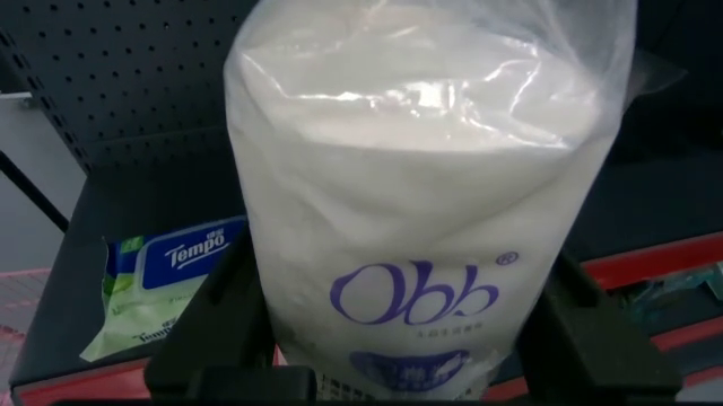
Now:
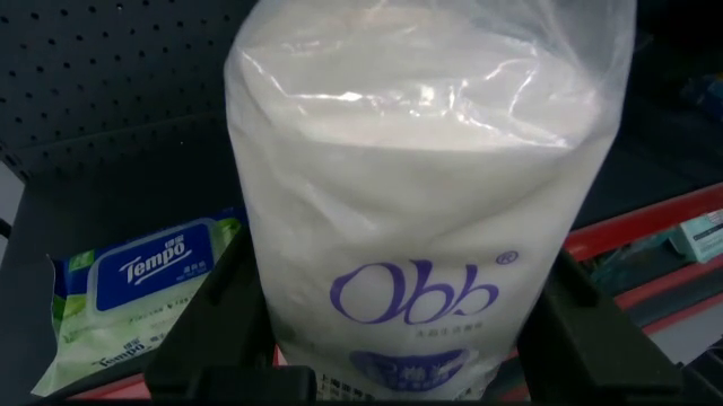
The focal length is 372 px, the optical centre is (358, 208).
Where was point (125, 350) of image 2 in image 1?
[163, 328]
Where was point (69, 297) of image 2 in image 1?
[119, 275]
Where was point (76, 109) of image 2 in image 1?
[139, 111]
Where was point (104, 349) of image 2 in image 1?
[146, 324]
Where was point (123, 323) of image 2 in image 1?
[165, 301]
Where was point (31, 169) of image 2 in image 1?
[94, 162]
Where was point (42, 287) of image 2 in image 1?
[94, 266]
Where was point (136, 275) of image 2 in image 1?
[179, 261]
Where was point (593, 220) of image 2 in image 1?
[620, 249]
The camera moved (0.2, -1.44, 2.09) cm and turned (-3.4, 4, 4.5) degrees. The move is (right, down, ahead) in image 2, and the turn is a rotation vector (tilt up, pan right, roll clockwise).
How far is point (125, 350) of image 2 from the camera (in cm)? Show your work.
In image 1: (163, 328)
Lens distortion: small
With the camera's turn undone = (163, 328) rotated by (3.4, -4, -4.5) degrees = (142, 324)
Disparity in y = 324 - 350 = -26 px
Pixels from centre = 324 - 208 = 116 px
Depth = (focal length · move down - pixels from centre · move ahead) / disparity = (372 · (-1.44) - 116 · 2.09) / (-26) = (-535.68 - 242.44) / (-26) = -778.12 / (-26) = 29.9 cm
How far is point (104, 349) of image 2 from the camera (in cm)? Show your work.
In image 1: (146, 324)
Lens distortion: small
With the camera's turn undone = (146, 324) rotated by (3.4, -4, -4.5) degrees = (124, 322)
Disparity in y = 322 - 349 = -27 px
Pixels from centre = 322 - 208 = 114 px
Depth = (focal length · move down - pixels from centre · move ahead) / disparity = (372 · (-1.44) - 114 · 2.09) / (-27) = (-535.68 - 238.26) / (-27) = -773.94 / (-27) = 28.7 cm
